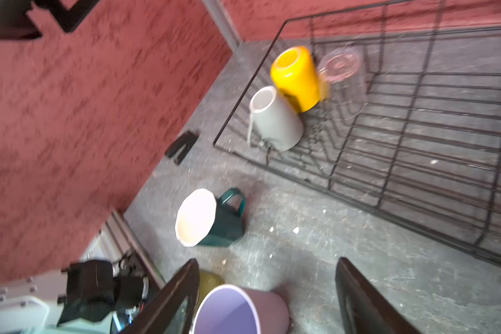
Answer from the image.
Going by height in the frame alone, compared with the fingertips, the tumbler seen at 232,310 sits lower.
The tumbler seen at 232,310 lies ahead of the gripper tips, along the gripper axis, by 8.6 centimeters.
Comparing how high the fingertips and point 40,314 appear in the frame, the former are higher.
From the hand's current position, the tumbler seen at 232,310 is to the left.
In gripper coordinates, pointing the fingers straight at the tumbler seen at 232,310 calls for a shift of 4.6 centimeters left and 19.8 centimeters down.
